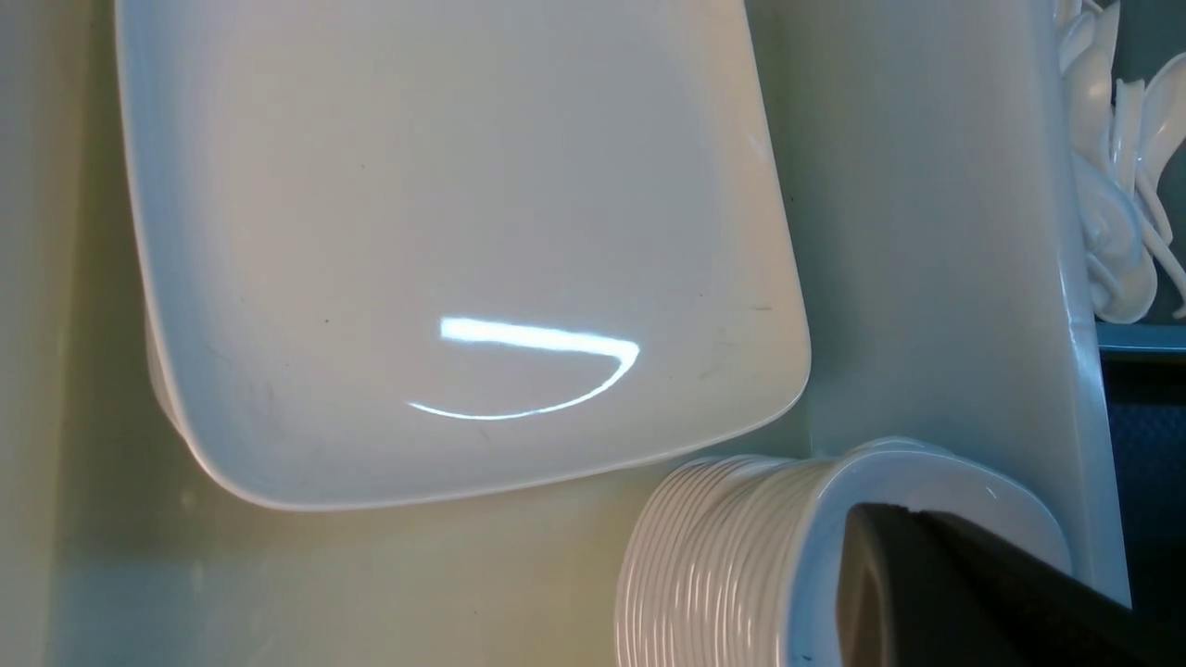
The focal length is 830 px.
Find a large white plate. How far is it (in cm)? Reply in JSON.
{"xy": [471, 283], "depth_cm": 29.3}
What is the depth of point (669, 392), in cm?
30.9
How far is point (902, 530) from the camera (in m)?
0.106
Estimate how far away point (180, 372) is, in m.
0.238
